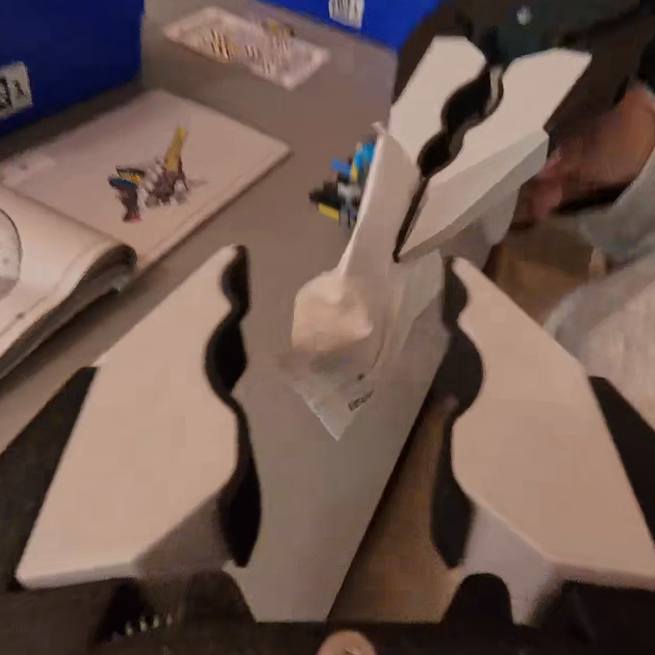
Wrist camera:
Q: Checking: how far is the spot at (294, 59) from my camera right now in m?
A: 0.536
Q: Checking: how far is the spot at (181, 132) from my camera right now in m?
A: 0.404
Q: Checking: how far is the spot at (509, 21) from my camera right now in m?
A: 0.197
